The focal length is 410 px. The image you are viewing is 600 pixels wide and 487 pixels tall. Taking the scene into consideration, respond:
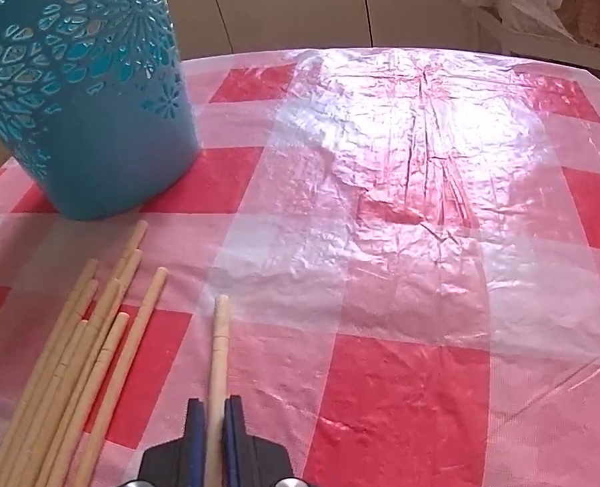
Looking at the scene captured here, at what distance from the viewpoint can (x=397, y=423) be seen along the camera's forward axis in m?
0.11

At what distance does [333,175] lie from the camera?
199mm

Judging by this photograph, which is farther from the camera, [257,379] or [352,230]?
[352,230]

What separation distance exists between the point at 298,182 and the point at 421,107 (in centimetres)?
10.0

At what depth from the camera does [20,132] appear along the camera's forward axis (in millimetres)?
155

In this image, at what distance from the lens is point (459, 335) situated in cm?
13.2

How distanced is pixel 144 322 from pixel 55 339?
4.4 centimetres

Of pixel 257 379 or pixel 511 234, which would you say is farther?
pixel 511 234

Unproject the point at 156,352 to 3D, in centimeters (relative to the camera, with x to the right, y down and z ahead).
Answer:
(-5.3, 4.0, 14.2)

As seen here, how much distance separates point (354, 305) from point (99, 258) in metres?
0.12

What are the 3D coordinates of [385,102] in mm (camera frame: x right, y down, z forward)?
(56, -88, 243)

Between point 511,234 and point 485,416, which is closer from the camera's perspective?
point 485,416

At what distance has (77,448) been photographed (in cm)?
11.5

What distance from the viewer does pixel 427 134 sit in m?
0.21

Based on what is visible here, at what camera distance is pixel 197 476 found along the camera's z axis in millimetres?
78

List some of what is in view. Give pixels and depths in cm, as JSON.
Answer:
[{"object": "cloth", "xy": [481, 334], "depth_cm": 13.1}, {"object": "basket", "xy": [75, 88], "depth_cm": 14.7}]

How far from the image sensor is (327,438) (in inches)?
4.46

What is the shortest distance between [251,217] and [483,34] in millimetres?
813
